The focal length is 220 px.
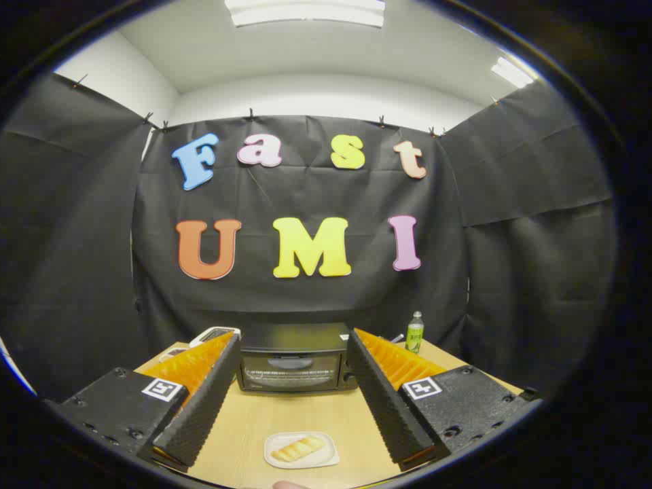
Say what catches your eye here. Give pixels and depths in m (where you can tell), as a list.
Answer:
- black toaster oven (295,356): 0.454 m
- pale wooden worktop (242,435)
- white plate (330,456)
- green-labelled bottle (415,332): 0.666 m

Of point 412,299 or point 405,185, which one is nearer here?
point 412,299

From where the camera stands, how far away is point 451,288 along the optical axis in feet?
3.297

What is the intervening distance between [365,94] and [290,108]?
63.9 centimetres

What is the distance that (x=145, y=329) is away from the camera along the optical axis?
2.301 feet

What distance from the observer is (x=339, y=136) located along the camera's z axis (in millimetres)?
1107

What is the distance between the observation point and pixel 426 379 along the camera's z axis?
6.8 centimetres

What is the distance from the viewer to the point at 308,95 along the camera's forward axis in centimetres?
116.3

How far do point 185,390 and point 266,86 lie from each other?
1.794 m

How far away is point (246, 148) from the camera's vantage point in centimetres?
97.5

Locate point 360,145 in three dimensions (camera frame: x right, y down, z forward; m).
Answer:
(0.219, -0.645, 1.122)

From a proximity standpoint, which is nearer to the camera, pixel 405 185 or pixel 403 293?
pixel 403 293

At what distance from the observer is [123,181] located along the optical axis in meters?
0.647

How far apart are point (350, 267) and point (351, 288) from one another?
0.104 meters

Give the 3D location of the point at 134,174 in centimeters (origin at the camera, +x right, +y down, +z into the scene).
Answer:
(-94.0, -41.9, 71.4)

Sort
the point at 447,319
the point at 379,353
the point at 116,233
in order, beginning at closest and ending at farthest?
the point at 379,353, the point at 116,233, the point at 447,319

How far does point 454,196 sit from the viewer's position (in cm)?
112.8

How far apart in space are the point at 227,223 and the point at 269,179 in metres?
0.313
